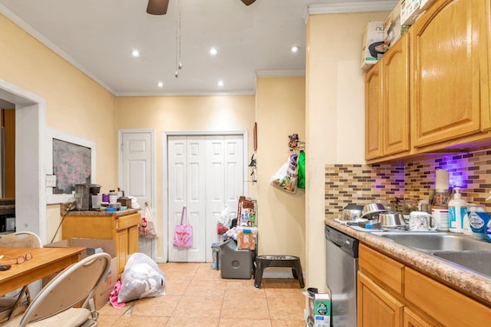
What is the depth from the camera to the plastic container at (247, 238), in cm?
334.8
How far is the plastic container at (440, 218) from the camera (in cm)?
159.7
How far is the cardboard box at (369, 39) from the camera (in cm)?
199.8
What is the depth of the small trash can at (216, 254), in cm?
381.4
